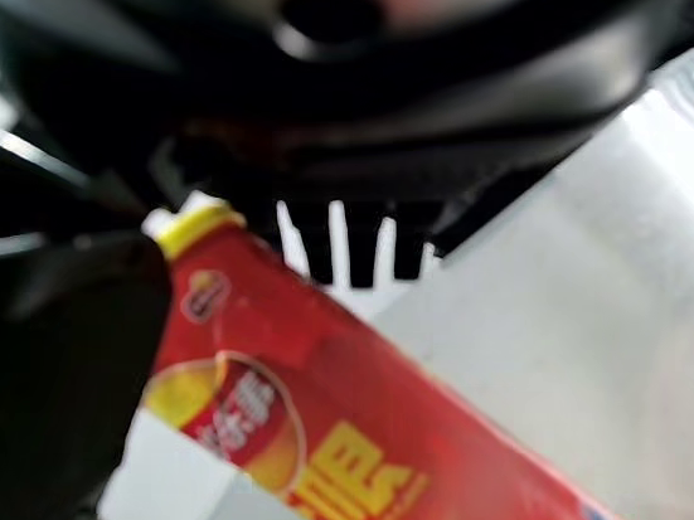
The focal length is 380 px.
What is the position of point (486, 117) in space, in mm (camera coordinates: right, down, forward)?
(19, -20, 54)

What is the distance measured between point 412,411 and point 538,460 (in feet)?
0.141

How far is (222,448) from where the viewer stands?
0.337 ft

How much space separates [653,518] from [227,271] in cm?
18.7

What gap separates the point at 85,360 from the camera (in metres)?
0.060

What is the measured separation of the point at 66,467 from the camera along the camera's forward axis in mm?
63

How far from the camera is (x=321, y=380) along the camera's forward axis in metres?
0.101

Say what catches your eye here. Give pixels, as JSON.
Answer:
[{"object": "red can", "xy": [354, 460]}]

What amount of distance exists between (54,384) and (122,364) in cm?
1.1

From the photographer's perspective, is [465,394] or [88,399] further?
[465,394]

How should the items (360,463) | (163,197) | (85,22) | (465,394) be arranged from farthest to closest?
(465,394) > (360,463) > (163,197) > (85,22)

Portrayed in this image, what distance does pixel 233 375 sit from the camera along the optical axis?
0.102 meters

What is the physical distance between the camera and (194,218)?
0.352 ft

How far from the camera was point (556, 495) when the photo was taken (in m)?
0.102

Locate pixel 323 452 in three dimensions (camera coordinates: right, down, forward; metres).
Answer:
(-0.007, 0.052, 0.100)

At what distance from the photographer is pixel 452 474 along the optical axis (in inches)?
3.93

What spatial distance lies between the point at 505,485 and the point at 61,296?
0.368 feet

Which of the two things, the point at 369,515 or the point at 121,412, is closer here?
the point at 121,412
